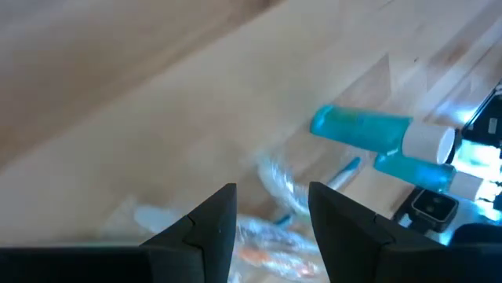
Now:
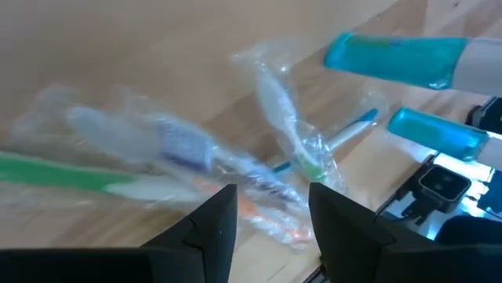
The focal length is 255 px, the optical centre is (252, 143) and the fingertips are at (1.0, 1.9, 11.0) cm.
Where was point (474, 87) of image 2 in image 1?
[417, 156]
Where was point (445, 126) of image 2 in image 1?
[420, 164]
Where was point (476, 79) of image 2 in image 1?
[417, 151]
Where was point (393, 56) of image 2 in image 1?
[359, 130]
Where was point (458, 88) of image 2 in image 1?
[408, 155]
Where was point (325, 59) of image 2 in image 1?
[311, 127]
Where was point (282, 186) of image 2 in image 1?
[286, 235]
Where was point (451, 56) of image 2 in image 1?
[399, 132]
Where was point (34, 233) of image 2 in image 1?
out of view
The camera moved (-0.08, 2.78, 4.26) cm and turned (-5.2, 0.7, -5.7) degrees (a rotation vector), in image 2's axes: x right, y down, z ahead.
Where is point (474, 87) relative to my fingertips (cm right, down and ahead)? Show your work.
Same point in image 1: (417, 156)
Lens distortion: small
With the camera's turn undone = (417, 156) rotated by (5.2, -0.7, 5.7) degrees = (411, 149)
Parallax in x = 411 - 474 = -63 px
Pixels from centre = 411 - 252 = 159 px
Depth = (focal length * move right - pixels from centre * move ahead) / parallax = (255 * (-0.08) - 159 * 4.26) / (-63) = (-20.4 - 677.34) / (-63) = -697.74 / (-63) = 11.1 cm
Right of the camera: about 9.8 cm
Down from the camera: about -2.5 cm
From the fingertips = (right, down, depth) - fingertips = (9.8, -2.5, 11.1) - (1.0, 1.9, 11.0) = (8.8, -4.4, 0.1) cm
Between the fingers? no
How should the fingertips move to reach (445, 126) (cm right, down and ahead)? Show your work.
Same point in image 1: (420, 164)
Lens distortion: small
With the camera's turn undone = (420, 164) rotated by (5.2, -0.7, 5.7) degrees = (413, 157)
Parallax in x = 413 - 445 = -32 px
Pixels from centre = 413 - 252 = 161 px
Depth = (focal length * move right - pixels from centre * move ahead) / parallax = (255 * (-0.08) - 161 * 4.26) / (-32) = (-20.4 - 685.86) / (-32) = -706.26 / (-32) = 22.1 cm
Right of the camera: about 17.0 cm
Down from the camera: about -1.5 cm
From the fingertips = (right, down, depth) - fingertips = (17.0, -1.5, 22.1) - (1.0, 1.9, 11.0) = (16.0, -3.4, 11.1) cm
Between the fingers? no
